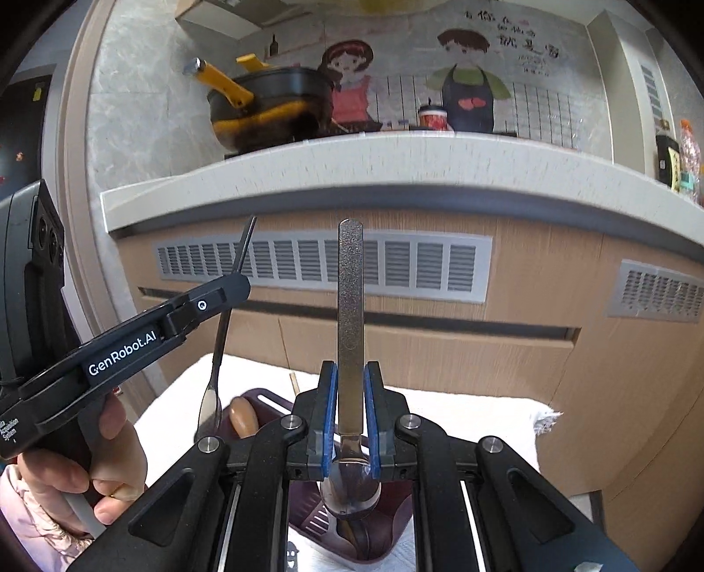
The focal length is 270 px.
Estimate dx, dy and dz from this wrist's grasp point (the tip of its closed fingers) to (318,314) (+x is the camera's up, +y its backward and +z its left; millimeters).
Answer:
(12, -263, 47)

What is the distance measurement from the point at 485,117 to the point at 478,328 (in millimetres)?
691

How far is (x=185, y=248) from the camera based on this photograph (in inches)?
16.30

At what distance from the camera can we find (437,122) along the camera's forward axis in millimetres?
602

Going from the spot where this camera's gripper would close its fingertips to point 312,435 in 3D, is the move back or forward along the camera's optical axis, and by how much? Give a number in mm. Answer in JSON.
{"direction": "back", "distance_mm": 55}

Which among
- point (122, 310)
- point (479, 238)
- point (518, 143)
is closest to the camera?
point (518, 143)

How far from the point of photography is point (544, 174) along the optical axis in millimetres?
195

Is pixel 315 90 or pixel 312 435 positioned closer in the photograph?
pixel 312 435

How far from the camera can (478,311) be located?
0.996ft

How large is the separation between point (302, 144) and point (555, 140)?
81.3cm

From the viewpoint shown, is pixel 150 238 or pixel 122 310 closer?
pixel 150 238

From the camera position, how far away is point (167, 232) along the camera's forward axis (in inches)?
16.35

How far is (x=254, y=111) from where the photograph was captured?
42.6 centimetres

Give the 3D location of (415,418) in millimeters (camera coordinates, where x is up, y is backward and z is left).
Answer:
(-39, -81, -21)

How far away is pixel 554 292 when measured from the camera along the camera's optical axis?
0.853 feet

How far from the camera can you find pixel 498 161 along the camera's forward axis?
20.8 centimetres

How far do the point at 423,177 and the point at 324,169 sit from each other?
105 millimetres

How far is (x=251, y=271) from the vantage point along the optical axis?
385 mm

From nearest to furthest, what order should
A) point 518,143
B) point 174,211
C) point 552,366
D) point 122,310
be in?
point 518,143 → point 552,366 → point 174,211 → point 122,310

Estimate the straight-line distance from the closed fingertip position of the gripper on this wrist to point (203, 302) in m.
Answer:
0.089

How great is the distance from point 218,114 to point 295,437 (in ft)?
2.127

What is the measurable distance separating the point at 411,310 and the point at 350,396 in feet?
0.780

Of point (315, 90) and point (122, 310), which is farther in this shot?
point (122, 310)

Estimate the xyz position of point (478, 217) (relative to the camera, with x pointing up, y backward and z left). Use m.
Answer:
(0.087, -0.261, -0.138)

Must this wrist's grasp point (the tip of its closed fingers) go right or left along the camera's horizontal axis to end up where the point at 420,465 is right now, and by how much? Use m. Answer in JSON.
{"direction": "right", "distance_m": 0.018}

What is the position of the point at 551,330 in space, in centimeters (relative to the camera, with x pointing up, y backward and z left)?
(-4.3, -28.6, -26.8)

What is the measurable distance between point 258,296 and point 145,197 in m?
0.299
